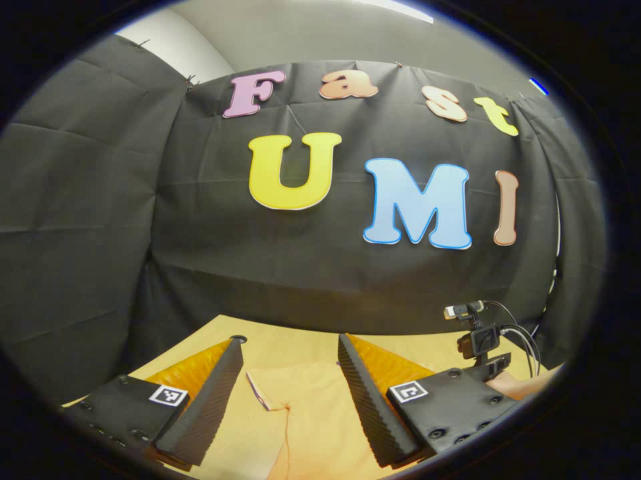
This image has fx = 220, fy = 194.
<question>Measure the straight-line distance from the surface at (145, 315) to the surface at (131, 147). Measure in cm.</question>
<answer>100.7</answer>
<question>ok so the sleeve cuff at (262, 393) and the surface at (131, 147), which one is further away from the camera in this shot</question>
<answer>surface at (131, 147)</answer>
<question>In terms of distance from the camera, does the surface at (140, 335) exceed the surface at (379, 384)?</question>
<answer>Yep</answer>
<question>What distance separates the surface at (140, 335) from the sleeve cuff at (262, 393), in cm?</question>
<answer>87.7</answer>
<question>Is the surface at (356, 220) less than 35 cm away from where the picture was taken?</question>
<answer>Nope</answer>
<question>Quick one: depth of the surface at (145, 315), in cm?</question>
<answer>74.6</answer>
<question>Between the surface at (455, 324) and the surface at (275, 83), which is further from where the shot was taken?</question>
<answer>surface at (275, 83)</answer>
